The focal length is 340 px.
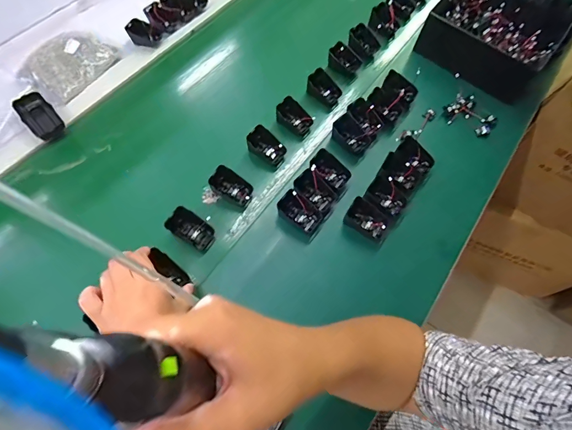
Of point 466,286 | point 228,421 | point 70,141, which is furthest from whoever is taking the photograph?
point 466,286

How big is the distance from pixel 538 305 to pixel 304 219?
1.104 meters

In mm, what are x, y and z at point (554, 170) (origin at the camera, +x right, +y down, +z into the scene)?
(629, -104, 795)

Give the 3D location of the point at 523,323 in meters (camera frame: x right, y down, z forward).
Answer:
(0.860, 0.390, 1.226)

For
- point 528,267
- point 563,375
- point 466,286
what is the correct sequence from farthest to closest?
1. point 466,286
2. point 528,267
3. point 563,375

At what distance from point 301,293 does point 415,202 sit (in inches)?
20.41

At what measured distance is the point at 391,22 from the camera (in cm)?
73.6

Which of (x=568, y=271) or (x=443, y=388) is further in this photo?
(x=568, y=271)

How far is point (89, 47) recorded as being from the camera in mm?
675

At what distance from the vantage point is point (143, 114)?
2.114ft

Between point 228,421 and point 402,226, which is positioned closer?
point 228,421

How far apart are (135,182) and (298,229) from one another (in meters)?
0.349

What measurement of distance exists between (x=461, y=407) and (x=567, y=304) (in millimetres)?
1076

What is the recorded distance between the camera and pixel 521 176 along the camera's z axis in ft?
2.777

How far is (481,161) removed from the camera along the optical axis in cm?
70.6

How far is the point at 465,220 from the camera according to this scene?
0.861 m

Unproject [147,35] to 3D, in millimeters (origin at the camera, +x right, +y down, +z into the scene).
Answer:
(-291, -377, 714)

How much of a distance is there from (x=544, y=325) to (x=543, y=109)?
884 millimetres

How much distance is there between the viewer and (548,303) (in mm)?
1125

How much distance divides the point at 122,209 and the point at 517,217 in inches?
39.92

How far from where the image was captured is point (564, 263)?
39.13 inches

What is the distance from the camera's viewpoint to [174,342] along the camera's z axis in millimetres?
188

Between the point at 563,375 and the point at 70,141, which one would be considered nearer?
the point at 563,375
